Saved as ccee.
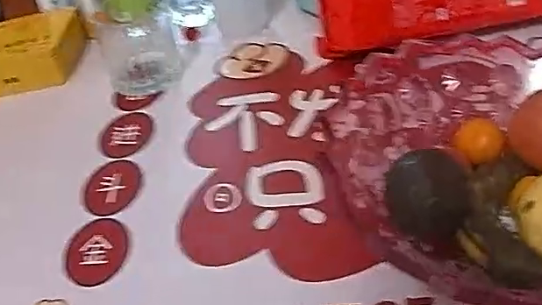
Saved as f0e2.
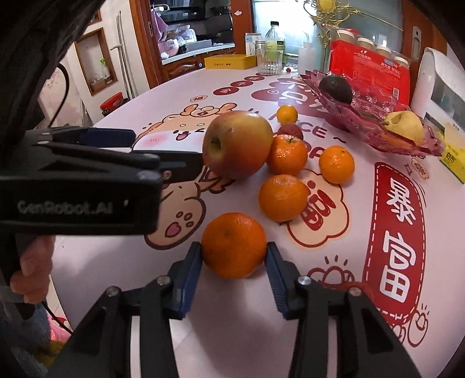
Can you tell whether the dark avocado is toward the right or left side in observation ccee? right
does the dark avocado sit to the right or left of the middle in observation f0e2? right
